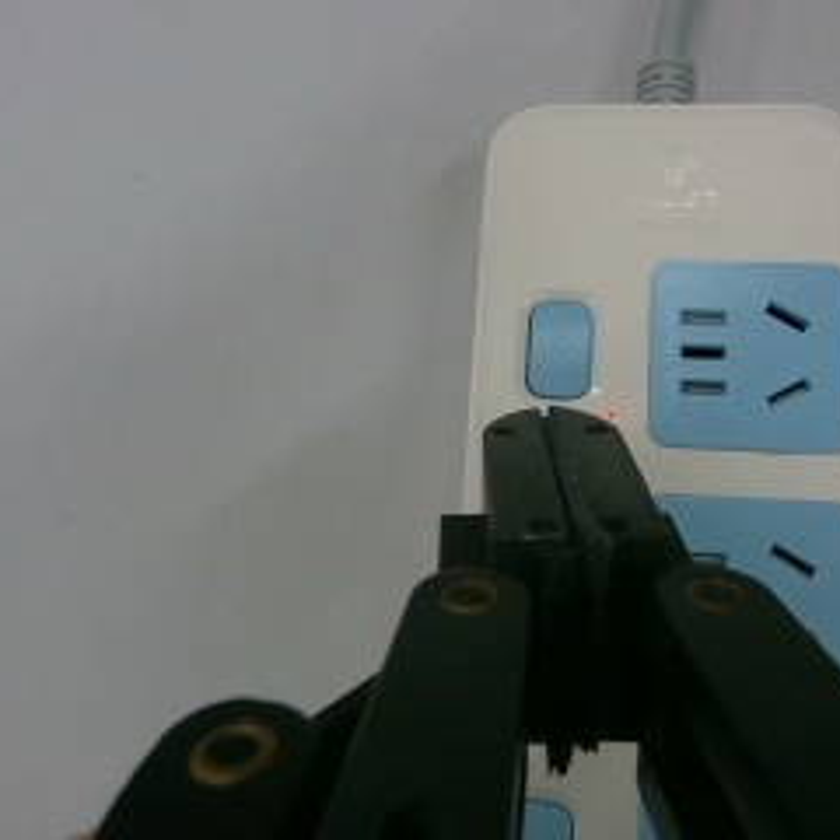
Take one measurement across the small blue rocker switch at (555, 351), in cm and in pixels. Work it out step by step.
Actual size ≈ 1.1 cm
Edges: (526, 351), (589, 351)
Size in the image = 589 − 526 = 63 px
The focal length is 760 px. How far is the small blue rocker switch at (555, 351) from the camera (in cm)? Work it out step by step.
Depth = focal length × actual size / size in the image = 760 × 1.1 / 63 = 13.3 cm
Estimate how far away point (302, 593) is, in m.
0.161
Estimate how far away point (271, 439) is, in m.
0.170
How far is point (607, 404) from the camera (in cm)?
13.6
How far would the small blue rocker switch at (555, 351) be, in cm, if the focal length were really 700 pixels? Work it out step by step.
Depth = focal length × actual size / size in the image = 700 × 1.1 / 63 = 12.2 cm
